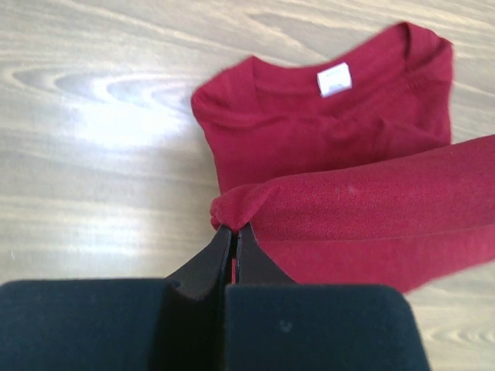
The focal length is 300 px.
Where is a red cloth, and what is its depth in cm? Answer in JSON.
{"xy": [267, 121], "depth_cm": 25.2}
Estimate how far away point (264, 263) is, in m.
0.091
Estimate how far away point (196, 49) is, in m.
0.241
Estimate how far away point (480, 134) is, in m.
0.308
